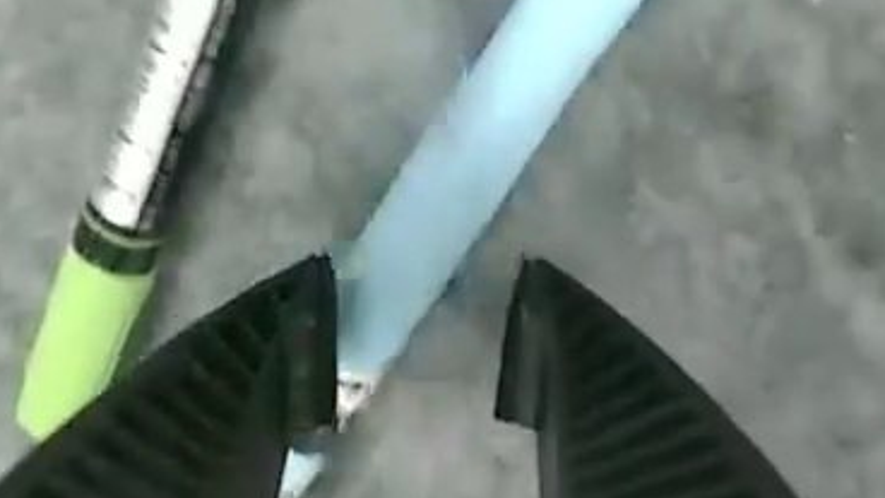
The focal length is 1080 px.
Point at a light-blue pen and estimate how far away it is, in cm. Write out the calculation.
Position in the image: (511, 66)
Endpoints: (462, 82), (541, 136)
Size in the image = √((541 - 462)² + (136 - 82)²) = 96 px
Physical size ≈ 1.1 cm
Distance = focal length × physical size / size in the image = 1080 × 1.1 / 96 = 12.4 cm
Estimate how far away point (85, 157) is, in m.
0.126
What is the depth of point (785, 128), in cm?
12.4
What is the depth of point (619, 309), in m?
0.133
